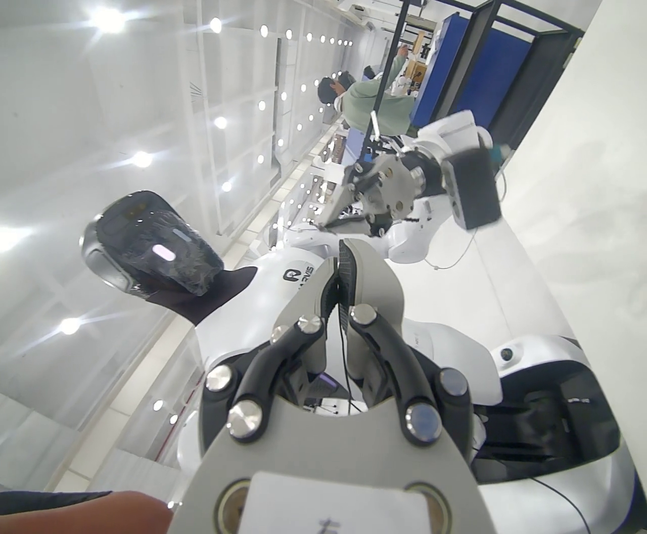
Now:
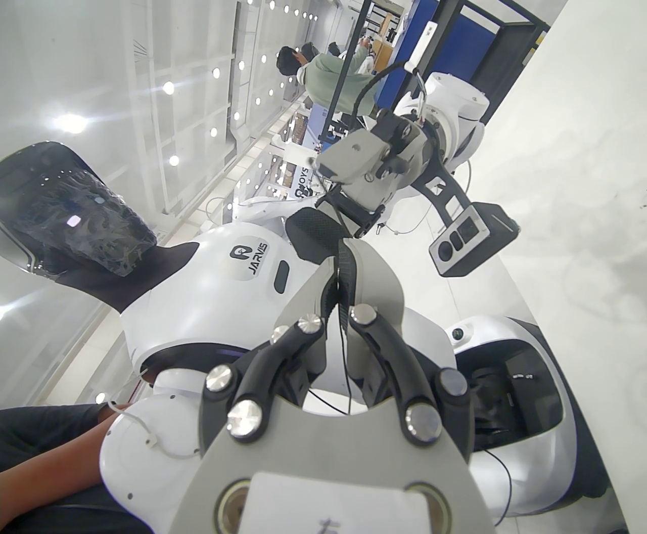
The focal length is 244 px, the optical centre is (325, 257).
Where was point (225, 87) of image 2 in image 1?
[269, 117]
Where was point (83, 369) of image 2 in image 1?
[145, 376]
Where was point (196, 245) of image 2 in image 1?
[255, 269]
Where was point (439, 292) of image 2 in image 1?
[489, 312]
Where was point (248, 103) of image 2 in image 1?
[291, 129]
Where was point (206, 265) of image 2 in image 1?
[264, 286]
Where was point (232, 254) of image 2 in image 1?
[285, 276]
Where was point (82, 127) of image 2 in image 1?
[149, 161]
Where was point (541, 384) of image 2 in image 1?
[598, 409]
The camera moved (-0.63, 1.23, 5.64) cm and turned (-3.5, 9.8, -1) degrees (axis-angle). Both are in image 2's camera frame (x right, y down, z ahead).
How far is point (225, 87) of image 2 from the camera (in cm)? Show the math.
Match in image 1: (269, 117)
Lens distortion: too large to triangulate
Depth by eye ≈ 496.1 cm
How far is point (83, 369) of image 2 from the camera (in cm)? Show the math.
Match in image 1: (145, 376)
Lens distortion: too large to triangulate
Depth by eye ≈ 321.8 cm
